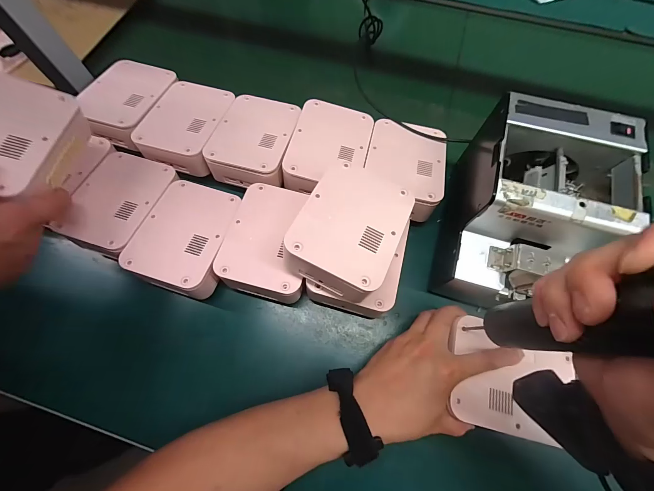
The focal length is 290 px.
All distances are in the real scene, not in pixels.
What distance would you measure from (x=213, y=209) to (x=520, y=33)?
2.639 feet

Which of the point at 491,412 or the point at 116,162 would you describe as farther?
the point at 116,162

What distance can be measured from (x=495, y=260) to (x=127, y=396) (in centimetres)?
57.1

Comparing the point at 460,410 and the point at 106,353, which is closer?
the point at 460,410

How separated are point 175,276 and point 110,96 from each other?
0.916 feet

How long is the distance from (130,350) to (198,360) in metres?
0.160

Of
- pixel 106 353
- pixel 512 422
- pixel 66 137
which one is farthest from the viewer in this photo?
pixel 106 353

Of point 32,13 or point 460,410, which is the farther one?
point 32,13

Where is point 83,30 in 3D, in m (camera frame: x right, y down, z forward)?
(-0.415, -0.367, 0.501)

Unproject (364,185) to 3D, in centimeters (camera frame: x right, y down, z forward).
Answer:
(3.9, -6.2, 30.8)

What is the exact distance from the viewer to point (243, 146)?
371 mm

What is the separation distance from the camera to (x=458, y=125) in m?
0.462

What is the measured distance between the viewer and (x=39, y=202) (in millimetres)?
276

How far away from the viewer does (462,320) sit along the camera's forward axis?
29.9 cm

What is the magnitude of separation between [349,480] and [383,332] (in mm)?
162

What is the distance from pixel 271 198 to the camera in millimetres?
352

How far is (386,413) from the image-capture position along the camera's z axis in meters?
0.247

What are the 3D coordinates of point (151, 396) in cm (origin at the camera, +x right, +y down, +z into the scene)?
(-30.7, 26.4, 51.4)

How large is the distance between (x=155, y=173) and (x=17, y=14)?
261mm

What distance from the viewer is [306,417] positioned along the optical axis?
0.254 meters

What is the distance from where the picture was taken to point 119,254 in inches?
12.71

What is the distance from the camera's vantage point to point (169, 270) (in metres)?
0.316

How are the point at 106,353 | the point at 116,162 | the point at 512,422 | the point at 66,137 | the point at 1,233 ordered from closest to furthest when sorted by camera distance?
the point at 1,233 → the point at 512,422 → the point at 66,137 → the point at 116,162 → the point at 106,353
